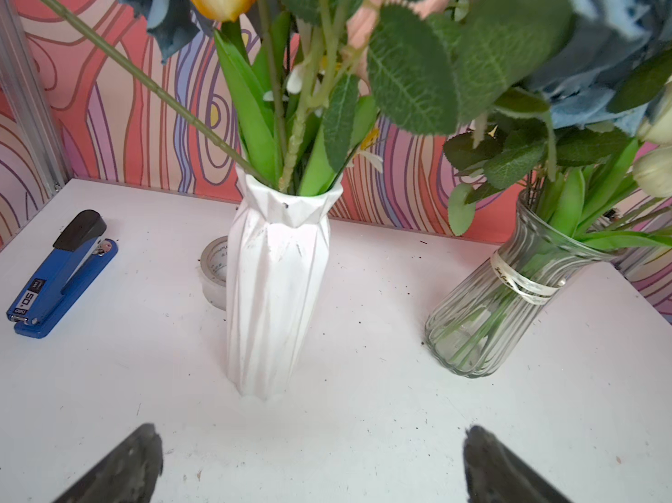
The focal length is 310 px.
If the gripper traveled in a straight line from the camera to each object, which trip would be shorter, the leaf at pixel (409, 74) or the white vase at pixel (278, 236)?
the leaf
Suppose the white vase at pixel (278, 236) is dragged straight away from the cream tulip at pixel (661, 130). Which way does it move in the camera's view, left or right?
left
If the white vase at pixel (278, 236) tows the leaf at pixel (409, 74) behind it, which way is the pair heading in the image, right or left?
left
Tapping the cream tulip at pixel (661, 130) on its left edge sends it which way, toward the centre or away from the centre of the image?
away from the centre
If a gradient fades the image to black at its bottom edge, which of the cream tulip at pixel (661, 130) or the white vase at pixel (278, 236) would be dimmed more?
the white vase
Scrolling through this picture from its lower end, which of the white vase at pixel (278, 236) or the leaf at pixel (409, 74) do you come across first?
the white vase
